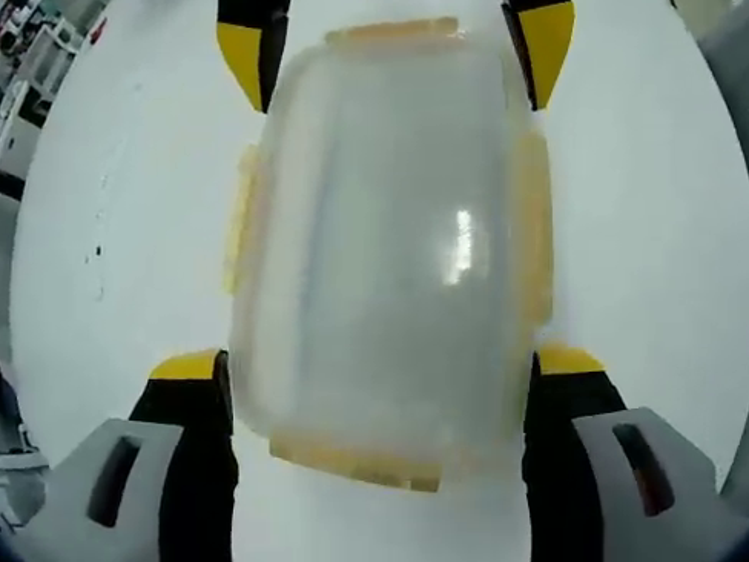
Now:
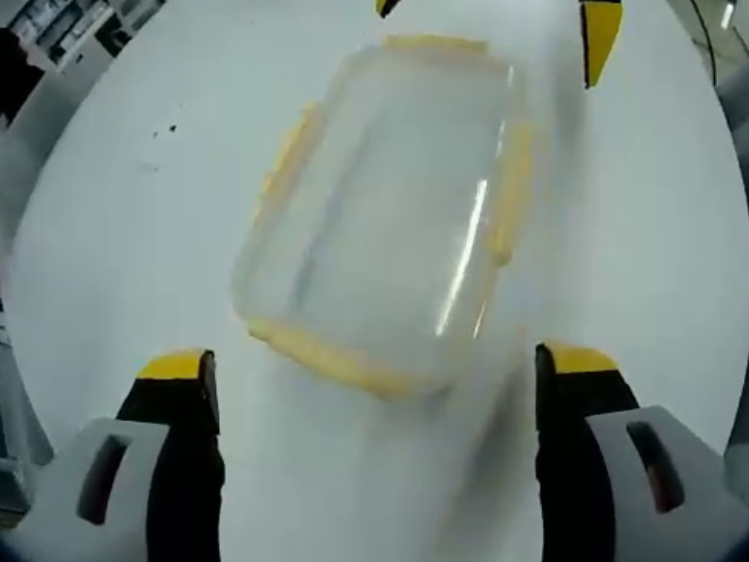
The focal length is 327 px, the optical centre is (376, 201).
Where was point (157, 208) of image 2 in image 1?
[128, 343]
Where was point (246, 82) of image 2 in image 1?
[157, 172]
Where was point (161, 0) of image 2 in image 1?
[72, 55]
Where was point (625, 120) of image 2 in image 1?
[615, 117]
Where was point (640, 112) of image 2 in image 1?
[630, 99]
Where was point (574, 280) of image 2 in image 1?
hidden
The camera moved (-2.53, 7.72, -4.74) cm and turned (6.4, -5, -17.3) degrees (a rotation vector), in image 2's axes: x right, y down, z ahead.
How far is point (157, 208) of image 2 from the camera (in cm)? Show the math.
In image 1: (128, 343)
Lens distortion: too large to triangulate
Estimated depth: about 27.1 cm
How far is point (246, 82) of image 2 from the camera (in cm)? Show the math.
In image 1: (157, 172)
Lens distortion: too large to triangulate
Estimated depth: about 32.1 cm
